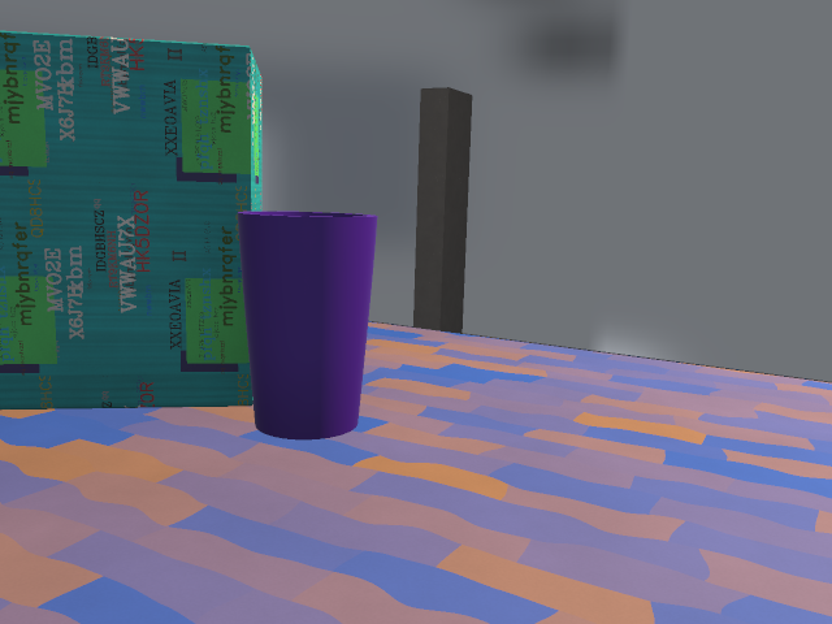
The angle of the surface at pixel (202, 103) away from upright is 0 degrees.
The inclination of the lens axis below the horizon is 10 degrees.
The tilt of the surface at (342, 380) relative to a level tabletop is 85 degrees.
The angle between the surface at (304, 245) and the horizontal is 87 degrees.
